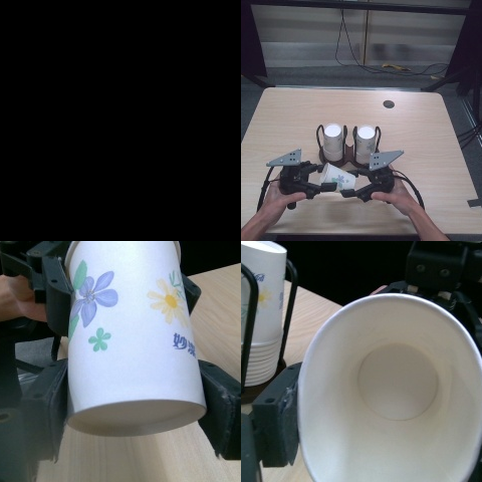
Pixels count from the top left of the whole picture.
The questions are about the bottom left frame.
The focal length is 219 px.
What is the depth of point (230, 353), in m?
0.251
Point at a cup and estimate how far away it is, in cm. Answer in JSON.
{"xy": [129, 342], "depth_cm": 6.8}
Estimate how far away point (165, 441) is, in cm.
18.8
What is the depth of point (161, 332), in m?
0.070
